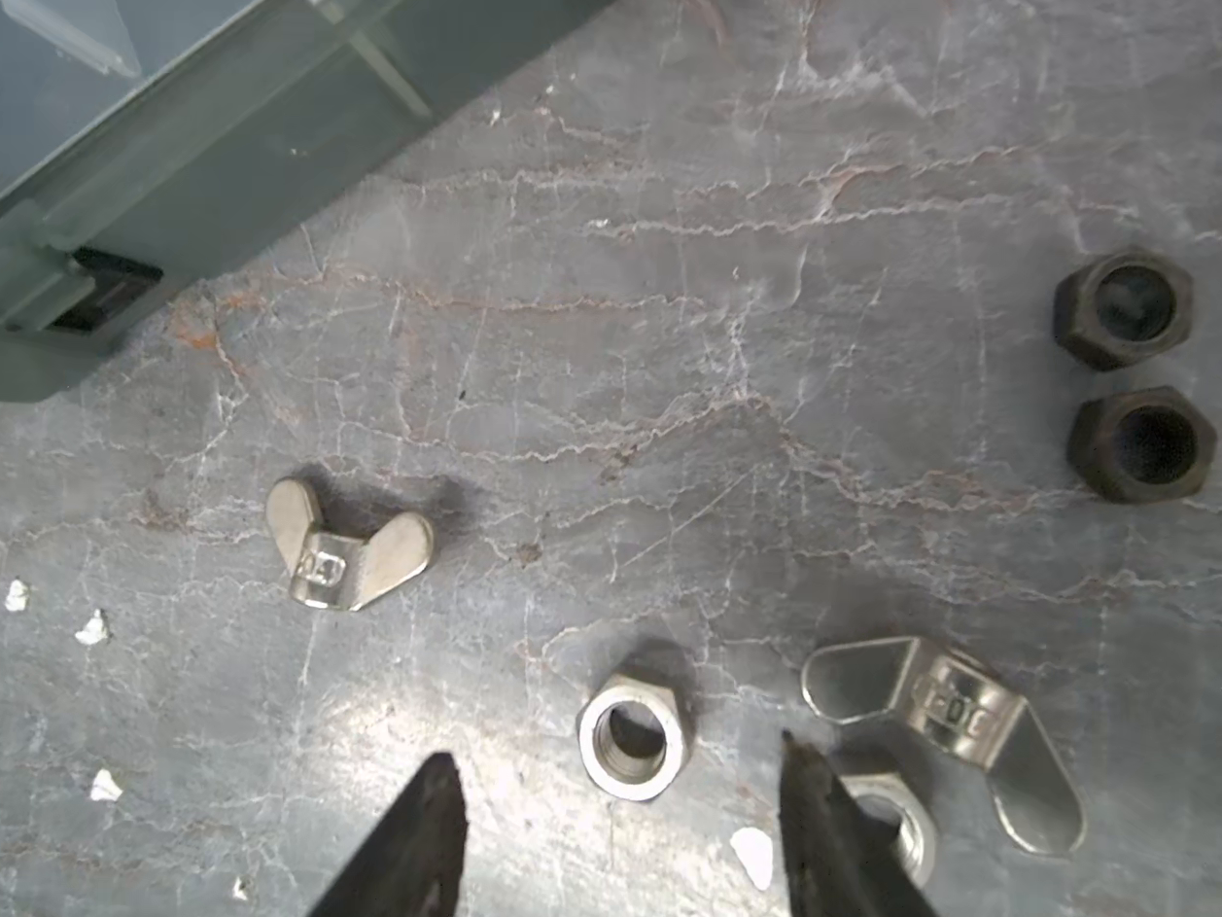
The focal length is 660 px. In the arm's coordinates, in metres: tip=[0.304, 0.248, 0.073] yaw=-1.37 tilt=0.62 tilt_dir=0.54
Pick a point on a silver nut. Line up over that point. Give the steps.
Silver nut: pixel (637, 733)
Spot straight below the gripper: (666, 688)
Error right in the image ≈ -0.009 m
Error up in the image ≈ -0.013 m
Image right, in the arm's axes = (cos(yaw), sin(yaw)) = (cos(-1.37), sin(-1.37)) = (0.199, -0.980)
Image up, in the arm's axes = (-sin(yaw), cos(yaw)) = (0.980, 0.199)
Move = error right × image right + error up × image up = -0.009 × (0.199, -0.980) + (-0.013) × (0.980, 0.199) = (-0.015, 0.006) m
Target = tip + move = (0.304, 0.248) + (-0.015, 0.006) = (0.289, 0.254) m
Distance to move = √((-0.015)² + 0.006²) = 0.016 m
Lined up to begin with (within 0.02 m)? 0.016 < 0.02, so yes
